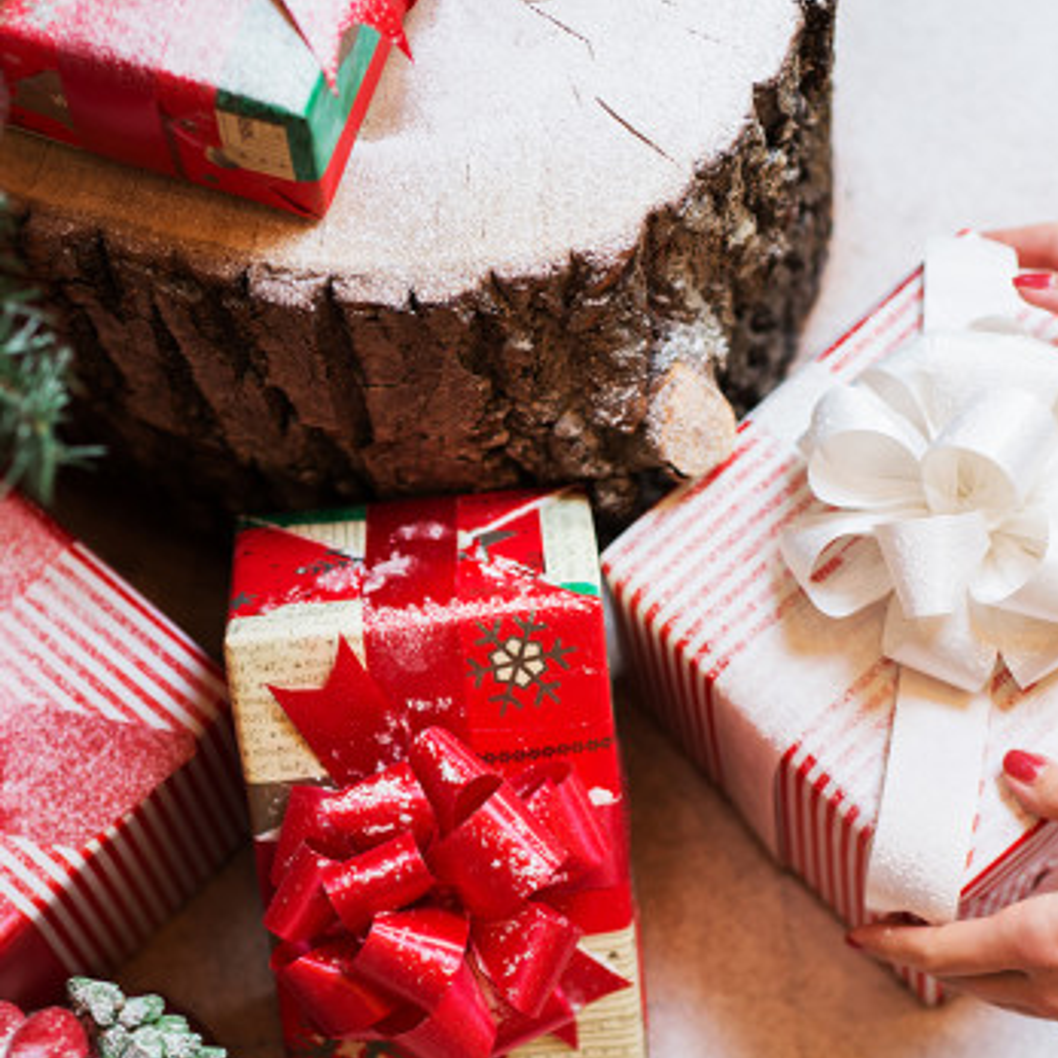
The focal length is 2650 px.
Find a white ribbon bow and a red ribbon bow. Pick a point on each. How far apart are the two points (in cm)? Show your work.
White ribbon bow: at (977, 553), depth ≈ 94.4 cm
Red ribbon bow: at (431, 885), depth ≈ 95.5 cm
Gap across the image ≈ 22.8 cm
Depth gap = 95.5 − 94.4 = 1.1 cm
Total distance = √(gap across the image² + depth gap²) = √(22.8² + 1.1²) = 22.8 cm
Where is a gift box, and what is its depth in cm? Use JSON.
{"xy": [437, 803], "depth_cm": 96.9}
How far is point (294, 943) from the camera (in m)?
0.959
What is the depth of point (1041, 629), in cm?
96.2
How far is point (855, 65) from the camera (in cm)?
118.8
